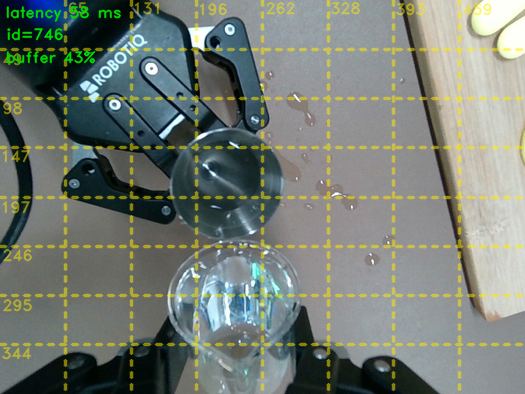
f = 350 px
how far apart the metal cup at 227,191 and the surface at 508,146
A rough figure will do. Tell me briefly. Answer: Looks like 23cm.
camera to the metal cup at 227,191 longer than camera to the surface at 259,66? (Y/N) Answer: N
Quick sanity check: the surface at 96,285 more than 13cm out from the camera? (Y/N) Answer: Y
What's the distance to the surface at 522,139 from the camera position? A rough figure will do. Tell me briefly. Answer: Around 25cm.
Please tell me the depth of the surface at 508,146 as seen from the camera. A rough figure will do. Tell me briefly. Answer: Maybe 26cm.
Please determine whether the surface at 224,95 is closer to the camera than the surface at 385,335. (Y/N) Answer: Y
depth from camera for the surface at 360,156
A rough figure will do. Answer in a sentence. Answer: Its depth is about 27cm.
